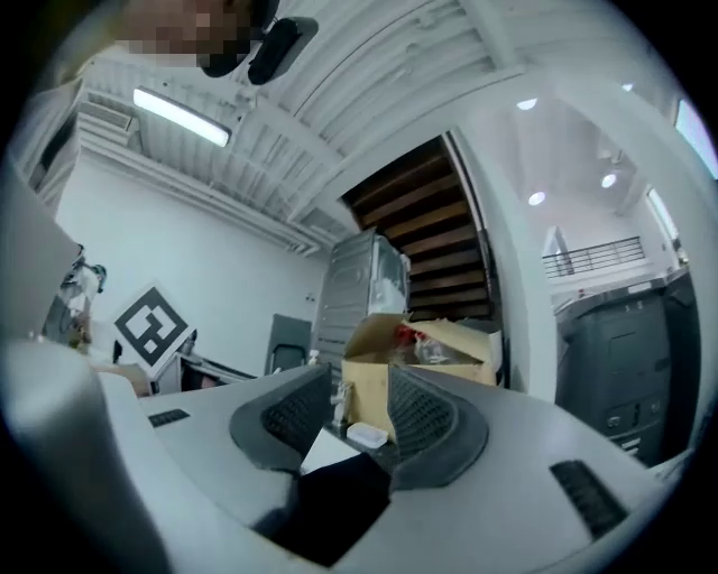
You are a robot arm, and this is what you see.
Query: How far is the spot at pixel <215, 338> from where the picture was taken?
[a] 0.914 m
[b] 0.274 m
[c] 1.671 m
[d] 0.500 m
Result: [c] 1.671 m
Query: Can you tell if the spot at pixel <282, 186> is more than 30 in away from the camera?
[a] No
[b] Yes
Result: [b] Yes
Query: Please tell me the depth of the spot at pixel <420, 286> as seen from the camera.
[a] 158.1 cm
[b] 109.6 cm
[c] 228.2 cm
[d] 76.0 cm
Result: [c] 228.2 cm
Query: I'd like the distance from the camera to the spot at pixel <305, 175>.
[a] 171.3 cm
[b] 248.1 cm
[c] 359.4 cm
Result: [a] 171.3 cm
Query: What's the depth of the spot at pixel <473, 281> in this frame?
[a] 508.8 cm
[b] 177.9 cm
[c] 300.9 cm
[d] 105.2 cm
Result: [b] 177.9 cm
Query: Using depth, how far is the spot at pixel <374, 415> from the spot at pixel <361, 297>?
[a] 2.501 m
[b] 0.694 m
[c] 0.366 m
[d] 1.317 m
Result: [b] 0.694 m
